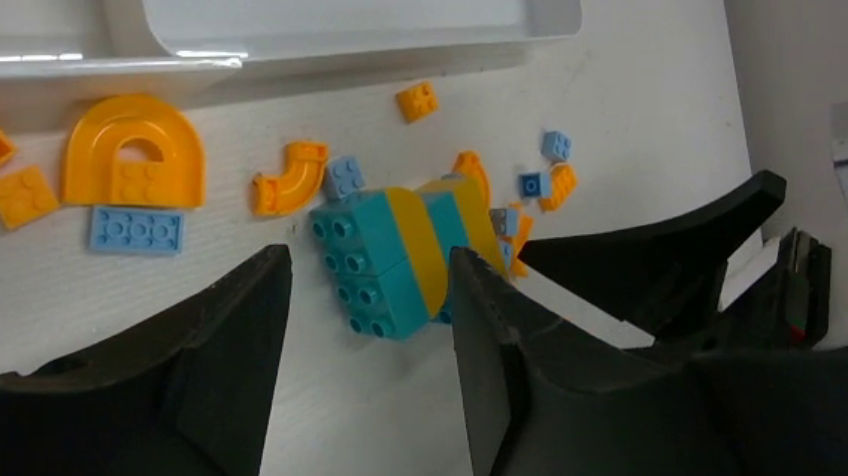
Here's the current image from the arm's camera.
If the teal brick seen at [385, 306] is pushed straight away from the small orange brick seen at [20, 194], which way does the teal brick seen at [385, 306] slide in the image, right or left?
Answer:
Right
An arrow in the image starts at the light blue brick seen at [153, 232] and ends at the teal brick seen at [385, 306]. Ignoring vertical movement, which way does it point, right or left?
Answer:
Right
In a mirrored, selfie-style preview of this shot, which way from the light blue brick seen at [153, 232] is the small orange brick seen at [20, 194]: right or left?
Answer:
Right
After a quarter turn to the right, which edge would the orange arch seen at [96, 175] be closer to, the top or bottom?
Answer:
Top
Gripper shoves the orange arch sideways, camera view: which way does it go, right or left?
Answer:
Left
